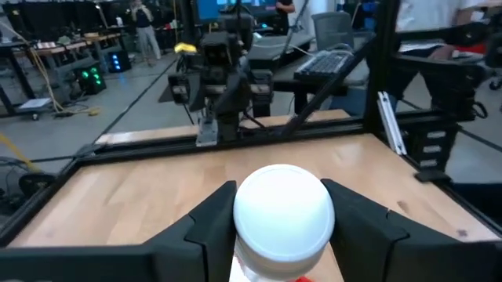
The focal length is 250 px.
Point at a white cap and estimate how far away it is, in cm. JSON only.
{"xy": [283, 204], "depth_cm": 8.9}
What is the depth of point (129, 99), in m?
3.62
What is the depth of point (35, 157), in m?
2.28
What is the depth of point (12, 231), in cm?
40.9
